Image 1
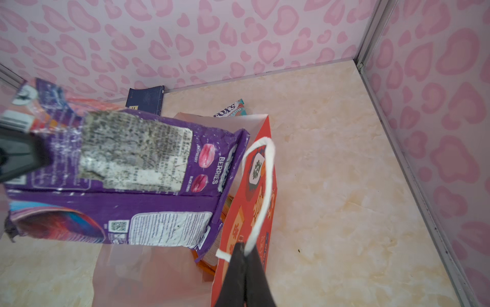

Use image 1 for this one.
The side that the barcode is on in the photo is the left.
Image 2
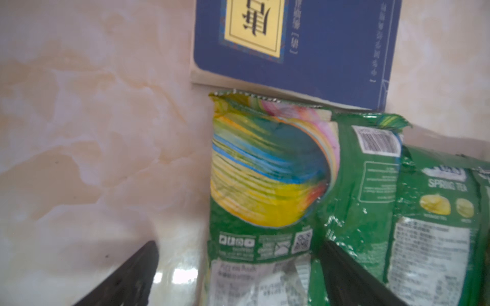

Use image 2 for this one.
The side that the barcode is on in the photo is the right.
